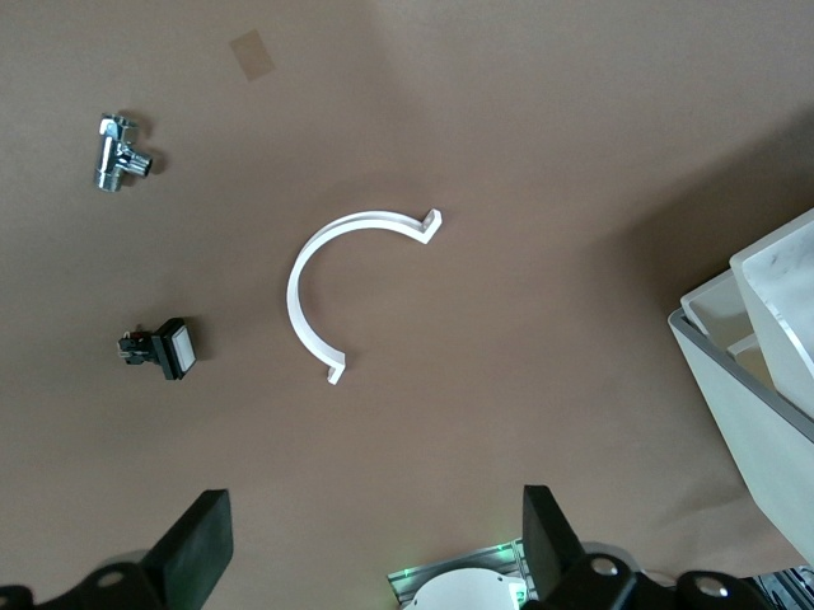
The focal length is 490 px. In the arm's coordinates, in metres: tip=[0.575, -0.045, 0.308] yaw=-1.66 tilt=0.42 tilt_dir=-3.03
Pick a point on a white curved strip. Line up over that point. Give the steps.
White curved strip: pixel (391, 221)
Spot straight below the gripper: (365, 216)
Gap right in the picture ≈ 0.022 m
Gap up in the picture ≈ -0.005 m
Picture right, in the arm's axes = (cos(yaw), sin(yaw)) = (cos(-1.66), sin(-1.66)) = (-0.089, -0.996)
Picture up, in the arm's axes = (-sin(yaw), cos(yaw)) = (0.996, -0.089)
Move = gap right × picture right + gap up × picture up = 0.022 × (-0.089, -0.996) + (-0.005) × (0.996, -0.089) = (-0.007, -0.021) m
Target = tip + move = (0.575, -0.045) + (-0.007, -0.021) = (0.568, -0.066) m
Distance to move = √((-0.007)² + (-0.021)²) = 0.022 m
Lined up to begin with (within 0.02 m)? 0.022 ≥ 0.02, so no
